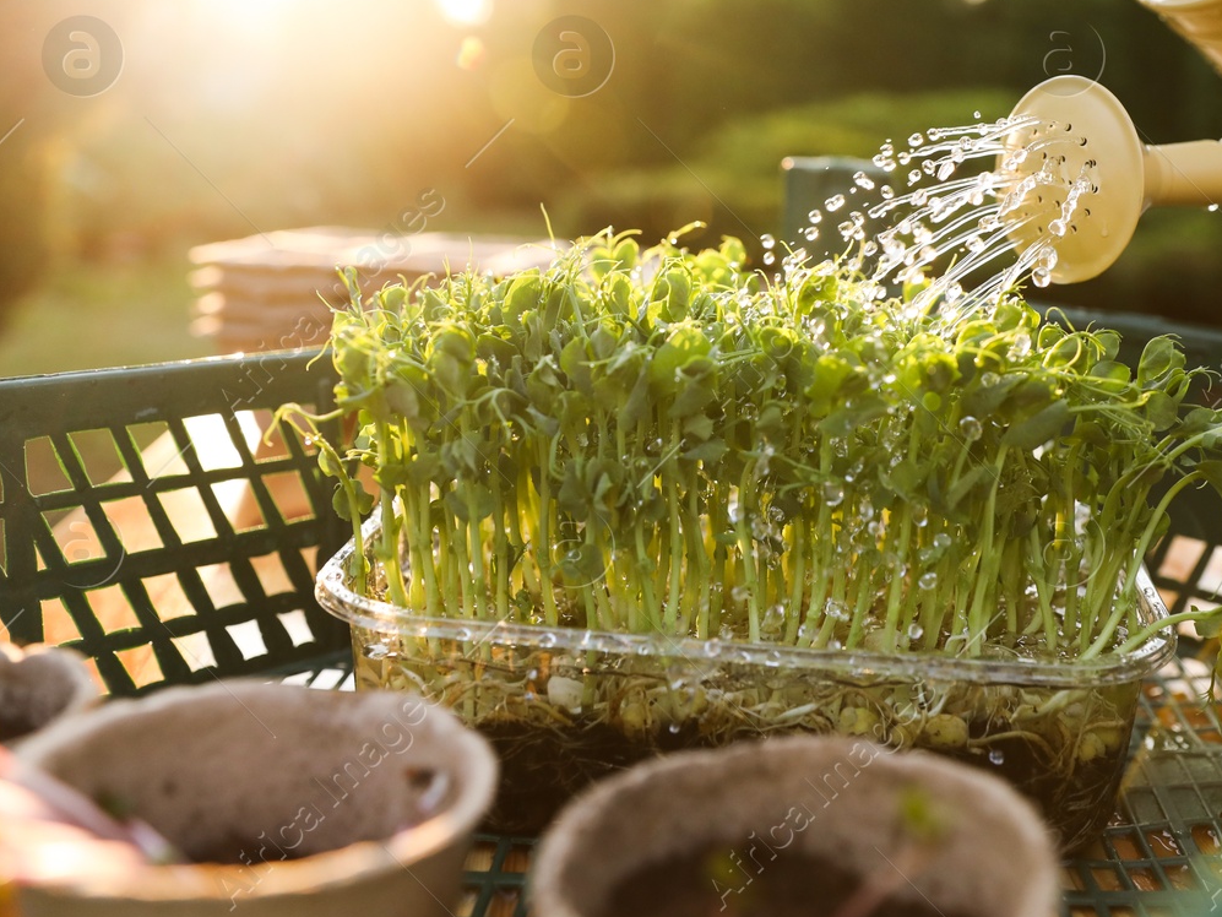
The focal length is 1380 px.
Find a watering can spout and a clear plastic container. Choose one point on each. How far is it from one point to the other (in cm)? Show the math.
Watering can spout: at (1129, 174), depth ~ 32.6 cm
Clear plastic container: at (745, 694), depth ~ 31.0 cm
Offset across the image ~ 14.9 cm
Depth offset = 32.6 - 31.0 = 1.6 cm
Straight-line distance = sqrt(offset across the image**2 + depth offset**2) = sqrt(14.9**2 + 1.6**2) = 15.0 cm
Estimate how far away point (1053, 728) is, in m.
0.307
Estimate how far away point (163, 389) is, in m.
0.356
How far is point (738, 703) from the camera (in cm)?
30.9
